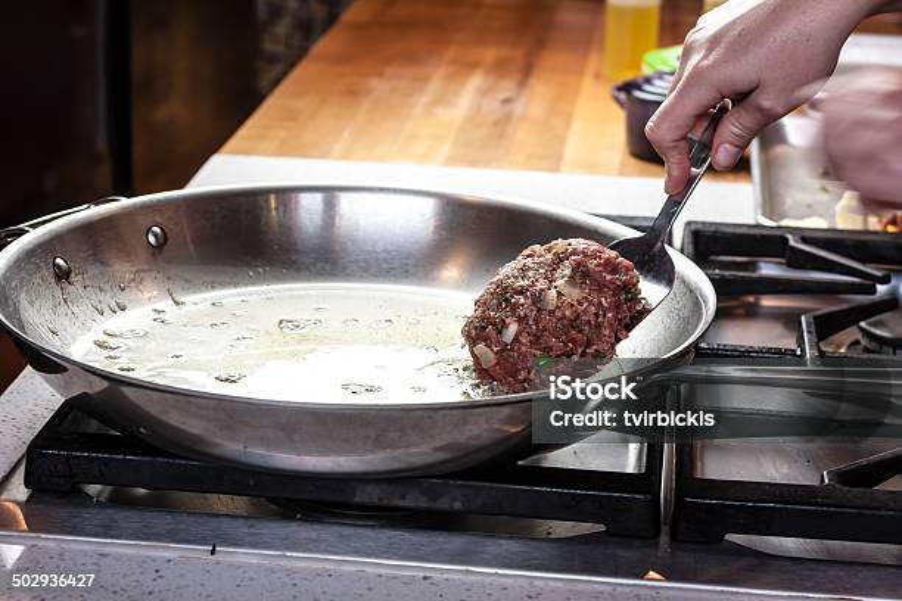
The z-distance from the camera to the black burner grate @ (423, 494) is 101.9cm.
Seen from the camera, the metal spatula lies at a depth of 120.1cm.
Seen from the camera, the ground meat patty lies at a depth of 108.3cm.
